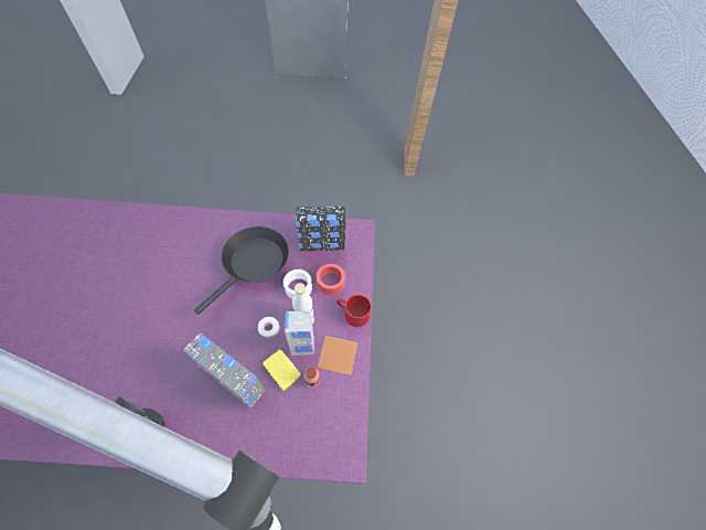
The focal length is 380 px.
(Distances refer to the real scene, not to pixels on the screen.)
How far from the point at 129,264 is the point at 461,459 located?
64.66 inches

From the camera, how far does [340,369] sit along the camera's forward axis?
120.7 centimetres

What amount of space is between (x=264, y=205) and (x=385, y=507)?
71.72 inches

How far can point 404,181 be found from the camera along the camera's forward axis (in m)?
2.68

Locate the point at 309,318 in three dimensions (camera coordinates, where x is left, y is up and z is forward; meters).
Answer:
(0.123, -0.151, 1.079)

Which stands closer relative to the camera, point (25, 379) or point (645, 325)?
point (25, 379)

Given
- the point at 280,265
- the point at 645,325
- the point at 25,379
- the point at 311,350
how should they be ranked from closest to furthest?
1. the point at 25,379
2. the point at 311,350
3. the point at 280,265
4. the point at 645,325

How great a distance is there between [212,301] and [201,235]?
1.071 ft

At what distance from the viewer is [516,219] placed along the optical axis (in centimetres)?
254.6

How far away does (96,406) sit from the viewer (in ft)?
1.87

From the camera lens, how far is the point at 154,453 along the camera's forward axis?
1.856 ft

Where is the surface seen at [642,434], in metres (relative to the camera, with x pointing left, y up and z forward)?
(-1.417, -0.829, 1.872)

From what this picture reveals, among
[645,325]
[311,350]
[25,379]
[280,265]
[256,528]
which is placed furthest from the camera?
[645,325]

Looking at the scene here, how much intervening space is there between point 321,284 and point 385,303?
930mm

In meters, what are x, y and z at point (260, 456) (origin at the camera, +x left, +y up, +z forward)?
(0.259, -0.537, 1.073)

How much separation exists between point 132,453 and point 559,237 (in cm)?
258.0

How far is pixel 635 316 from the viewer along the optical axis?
2208 mm

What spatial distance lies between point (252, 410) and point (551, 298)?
1849 mm

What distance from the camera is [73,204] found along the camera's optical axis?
1.50m

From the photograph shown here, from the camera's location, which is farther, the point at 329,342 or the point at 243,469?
the point at 329,342

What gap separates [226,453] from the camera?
1.07 m

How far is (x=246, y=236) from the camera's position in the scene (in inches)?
56.54
